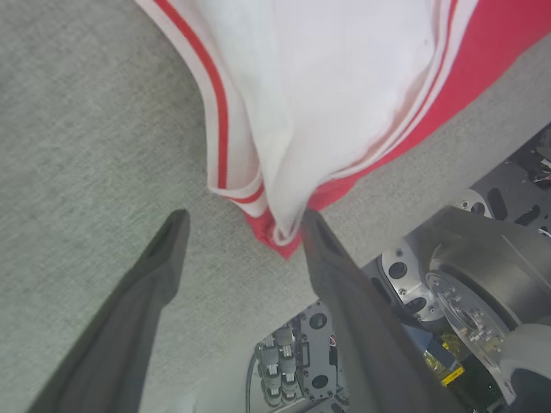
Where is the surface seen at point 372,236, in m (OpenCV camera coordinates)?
(0.054, 0.017, 0.162)

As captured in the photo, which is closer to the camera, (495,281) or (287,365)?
(495,281)

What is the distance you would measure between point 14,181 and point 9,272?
4.1 centimetres

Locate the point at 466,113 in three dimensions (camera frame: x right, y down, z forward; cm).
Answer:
(9.8, -4.8, 14.7)

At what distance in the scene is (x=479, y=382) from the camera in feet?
1.452

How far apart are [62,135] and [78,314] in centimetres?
8.1

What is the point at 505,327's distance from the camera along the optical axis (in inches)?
11.87

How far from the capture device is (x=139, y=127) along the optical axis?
0.103m

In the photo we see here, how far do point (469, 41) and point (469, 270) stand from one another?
28.2 cm

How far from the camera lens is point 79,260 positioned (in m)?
0.115

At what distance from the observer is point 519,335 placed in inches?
8.55

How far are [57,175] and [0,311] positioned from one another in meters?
0.070

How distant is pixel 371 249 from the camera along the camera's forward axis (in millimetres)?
166

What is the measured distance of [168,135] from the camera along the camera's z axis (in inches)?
4.21

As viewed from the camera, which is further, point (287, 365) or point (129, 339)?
point (287, 365)

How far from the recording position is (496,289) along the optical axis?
11.97 inches

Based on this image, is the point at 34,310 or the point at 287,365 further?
the point at 287,365

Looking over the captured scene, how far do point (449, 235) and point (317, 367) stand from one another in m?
0.260

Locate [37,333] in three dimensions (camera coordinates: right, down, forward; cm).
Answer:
(-11.0, 5.9, 12.1)

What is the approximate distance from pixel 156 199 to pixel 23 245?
0.189ft

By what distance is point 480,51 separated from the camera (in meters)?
0.129

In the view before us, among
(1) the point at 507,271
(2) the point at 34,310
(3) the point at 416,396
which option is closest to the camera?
(3) the point at 416,396

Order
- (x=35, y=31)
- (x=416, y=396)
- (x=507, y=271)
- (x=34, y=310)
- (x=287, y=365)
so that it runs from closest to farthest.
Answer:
(x=416, y=396), (x=35, y=31), (x=34, y=310), (x=507, y=271), (x=287, y=365)
